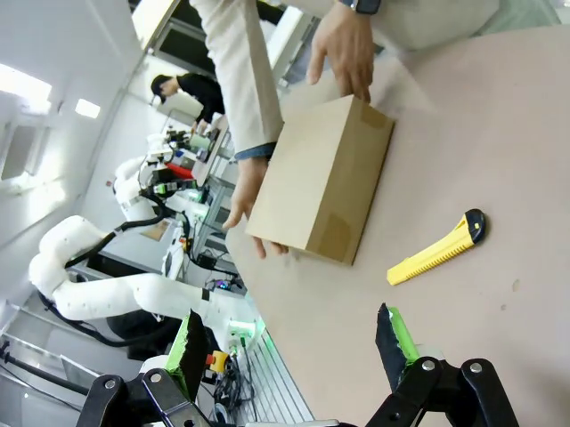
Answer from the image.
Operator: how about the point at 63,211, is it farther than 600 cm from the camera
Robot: No
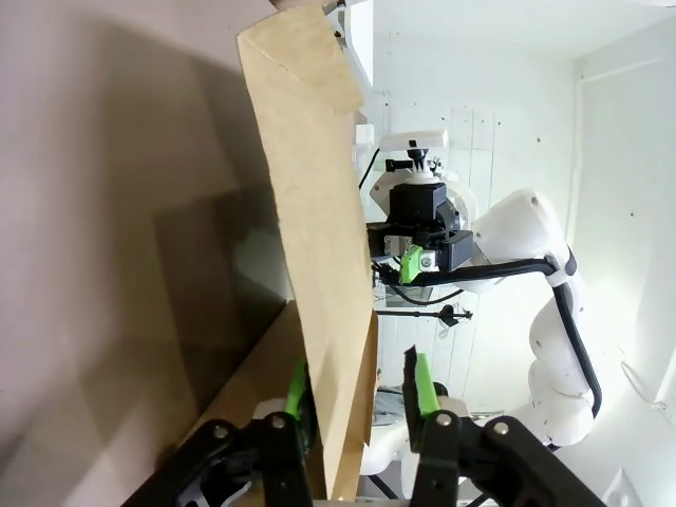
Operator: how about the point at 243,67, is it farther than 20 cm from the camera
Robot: No
